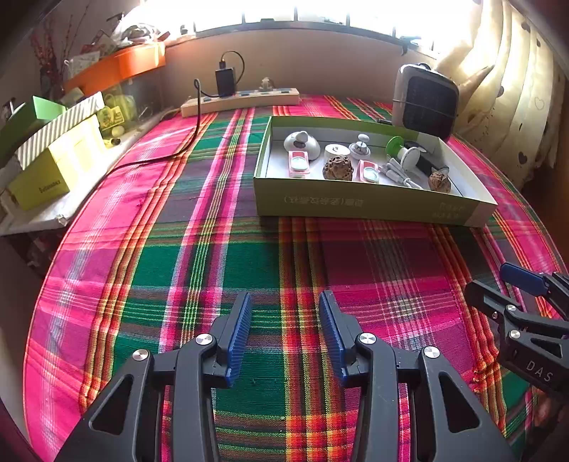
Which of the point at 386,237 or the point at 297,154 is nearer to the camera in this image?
the point at 386,237

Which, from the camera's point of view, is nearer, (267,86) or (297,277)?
(297,277)

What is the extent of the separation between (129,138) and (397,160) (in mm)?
493

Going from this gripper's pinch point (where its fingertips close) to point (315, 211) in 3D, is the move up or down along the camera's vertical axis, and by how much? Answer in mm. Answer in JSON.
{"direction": "up", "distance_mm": 57}

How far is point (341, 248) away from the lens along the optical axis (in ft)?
0.496

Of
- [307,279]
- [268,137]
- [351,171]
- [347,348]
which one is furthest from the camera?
[268,137]

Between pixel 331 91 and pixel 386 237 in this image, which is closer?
pixel 386 237

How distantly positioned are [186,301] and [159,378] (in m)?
0.068

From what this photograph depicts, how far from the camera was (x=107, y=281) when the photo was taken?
0.432ft

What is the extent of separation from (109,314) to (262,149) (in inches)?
7.17

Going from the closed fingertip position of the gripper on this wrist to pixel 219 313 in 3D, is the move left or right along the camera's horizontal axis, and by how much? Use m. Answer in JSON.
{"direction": "left", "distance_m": 0.038}

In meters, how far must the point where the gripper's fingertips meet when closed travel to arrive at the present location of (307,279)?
0.019

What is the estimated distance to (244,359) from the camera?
10.4cm

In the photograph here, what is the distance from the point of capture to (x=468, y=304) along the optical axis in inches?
4.57

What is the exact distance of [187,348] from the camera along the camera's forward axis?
70mm

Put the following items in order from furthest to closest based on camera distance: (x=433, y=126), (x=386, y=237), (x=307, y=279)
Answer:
(x=433, y=126), (x=386, y=237), (x=307, y=279)

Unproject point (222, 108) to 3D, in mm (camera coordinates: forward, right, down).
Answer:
(377, -127, -274)

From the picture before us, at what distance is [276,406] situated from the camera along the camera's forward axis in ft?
0.288

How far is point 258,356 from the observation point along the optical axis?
10.5cm

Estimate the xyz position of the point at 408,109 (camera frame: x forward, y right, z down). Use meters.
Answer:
(0.257, 0.194, -0.207)

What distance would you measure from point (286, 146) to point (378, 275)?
159mm

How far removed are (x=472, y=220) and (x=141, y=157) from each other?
421mm

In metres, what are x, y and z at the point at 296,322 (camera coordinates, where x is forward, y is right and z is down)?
(0.118, 0.007, 0.046)

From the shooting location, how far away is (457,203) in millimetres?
141

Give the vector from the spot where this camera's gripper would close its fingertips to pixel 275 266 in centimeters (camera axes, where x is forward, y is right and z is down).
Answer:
(1.2, -0.6, -1.9)

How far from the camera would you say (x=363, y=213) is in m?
0.162

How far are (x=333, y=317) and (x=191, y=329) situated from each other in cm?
8.2
